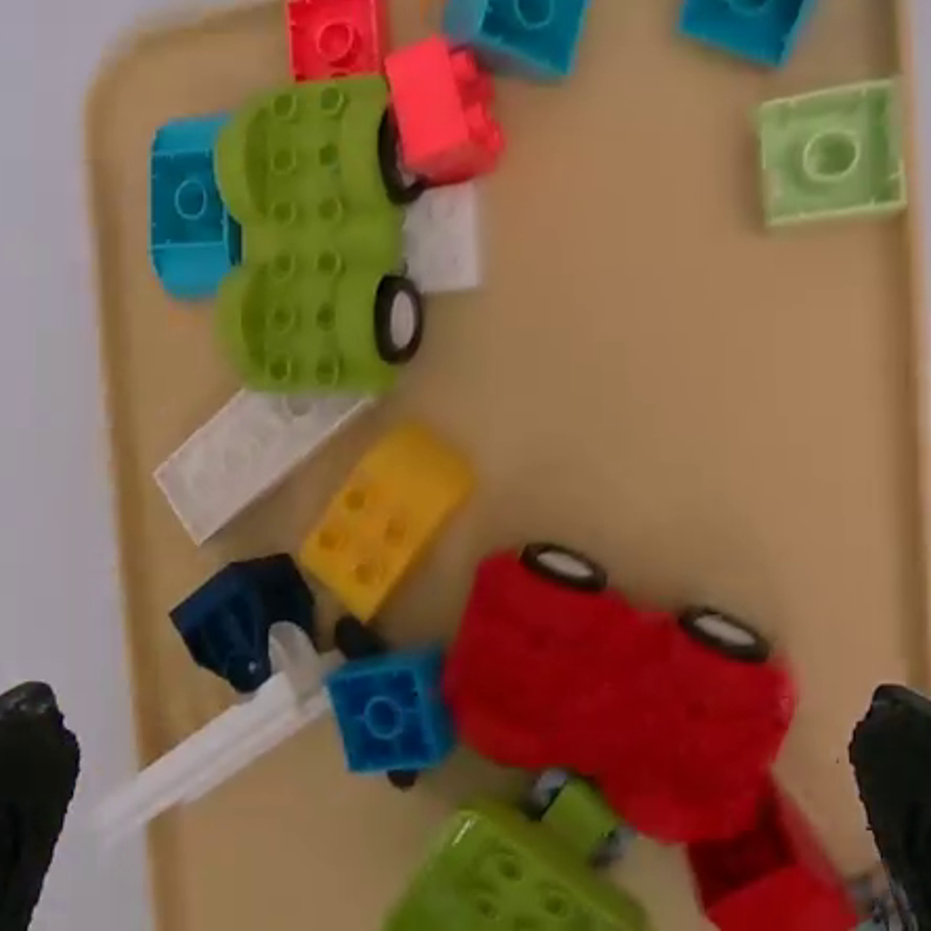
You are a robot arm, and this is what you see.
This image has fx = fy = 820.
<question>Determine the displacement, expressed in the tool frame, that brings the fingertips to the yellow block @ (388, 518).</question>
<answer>left 0.02 m, then down 0.06 m, then forward 0.15 m</answer>
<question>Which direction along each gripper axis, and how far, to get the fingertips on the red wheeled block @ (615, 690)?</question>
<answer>right 0.04 m, then down 0.09 m, then forward 0.10 m</answer>
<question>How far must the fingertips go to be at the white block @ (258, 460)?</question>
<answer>~0.20 m</answer>
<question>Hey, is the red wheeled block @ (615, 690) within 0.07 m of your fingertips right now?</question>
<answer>no</answer>
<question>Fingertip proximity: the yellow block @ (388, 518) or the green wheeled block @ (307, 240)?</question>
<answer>the yellow block</answer>
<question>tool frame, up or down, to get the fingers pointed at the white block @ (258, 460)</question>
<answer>down</answer>
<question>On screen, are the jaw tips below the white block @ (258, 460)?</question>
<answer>yes</answer>
